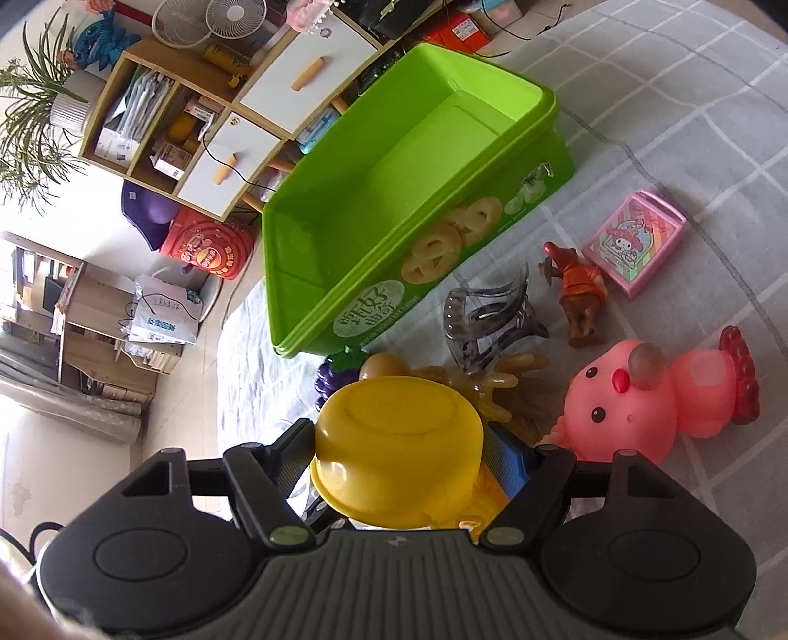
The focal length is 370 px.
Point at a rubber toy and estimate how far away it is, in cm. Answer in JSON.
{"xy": [650, 399], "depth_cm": 11.0}
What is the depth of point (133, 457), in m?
1.980
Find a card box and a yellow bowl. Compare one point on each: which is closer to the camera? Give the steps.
Card box: pixel (636, 244), depth ≈ 15.8 cm
Yellow bowl: pixel (399, 453), depth ≈ 11.1 cm
Compare the depths: 11.1 < 15.8
Answer: yellow bowl
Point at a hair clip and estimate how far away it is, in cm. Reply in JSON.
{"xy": [488, 315], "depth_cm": 17.2}
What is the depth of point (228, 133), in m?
0.873
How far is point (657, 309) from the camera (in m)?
0.154
